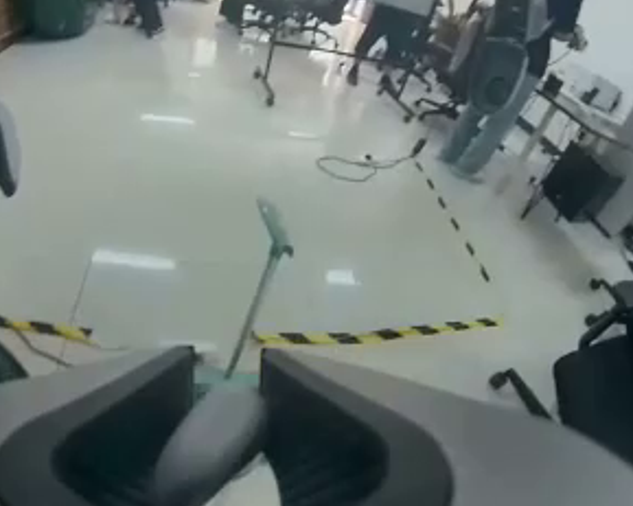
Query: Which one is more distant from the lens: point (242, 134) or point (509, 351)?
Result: Point (242, 134).
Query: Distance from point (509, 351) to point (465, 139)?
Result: About 1.44 metres.
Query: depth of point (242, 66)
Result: About 2.54 metres.
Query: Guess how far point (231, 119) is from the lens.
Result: About 1.90 metres.
